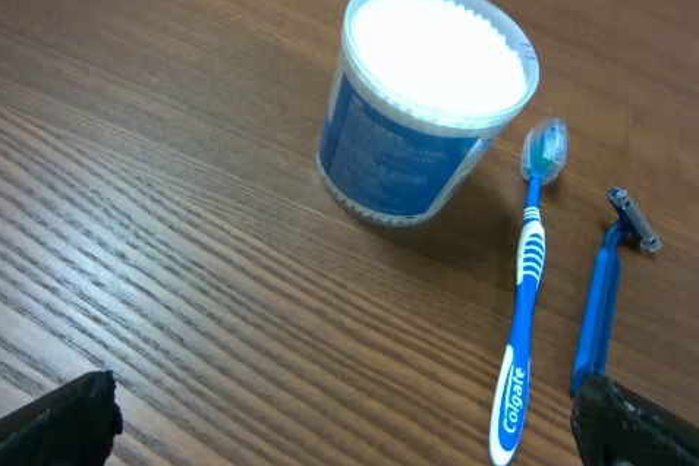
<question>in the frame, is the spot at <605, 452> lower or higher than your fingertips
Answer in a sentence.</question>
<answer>In the frame, the spot at <605, 452> appears lower than the fingertips.</answer>
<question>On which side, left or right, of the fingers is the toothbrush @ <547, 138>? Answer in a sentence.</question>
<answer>The side of the gripper that the toothbrush @ <547, 138> is on is the right.</answer>
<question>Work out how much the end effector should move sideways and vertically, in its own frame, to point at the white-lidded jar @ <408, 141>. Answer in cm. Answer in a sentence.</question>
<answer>The sideways and vertical offset from the gripper's axis to the white-lidded jar @ <408, 141> is 2.4 centimeters to the right and 2.1 centimeters up.</answer>
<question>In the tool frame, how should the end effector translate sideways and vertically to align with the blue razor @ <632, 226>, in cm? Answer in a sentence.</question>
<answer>The sideways and vertical offset from the gripper's axis to the blue razor @ <632, 226> is 15.5 centimeters to the right and 4.0 centimeters down.</answer>
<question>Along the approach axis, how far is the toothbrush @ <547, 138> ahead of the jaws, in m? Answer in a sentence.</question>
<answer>For the fingertips to be even with the toothbrush @ <547, 138>, the arm must advance 0.190 meters.</answer>
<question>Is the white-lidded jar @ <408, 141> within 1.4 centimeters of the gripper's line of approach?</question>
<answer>No.</answer>
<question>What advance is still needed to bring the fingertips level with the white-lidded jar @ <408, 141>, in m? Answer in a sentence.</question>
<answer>Depth-wise, along the approach, the white-lidded jar @ <408, 141> lies in front of the fingers by 0.109 meters.</answer>
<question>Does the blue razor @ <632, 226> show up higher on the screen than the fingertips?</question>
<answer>Yes.</answer>
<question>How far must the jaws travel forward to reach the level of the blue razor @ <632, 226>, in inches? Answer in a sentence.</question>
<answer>The fingertips would draw level with the blue razor @ <632, 226> after a forward move of 6.3 inches.</answer>
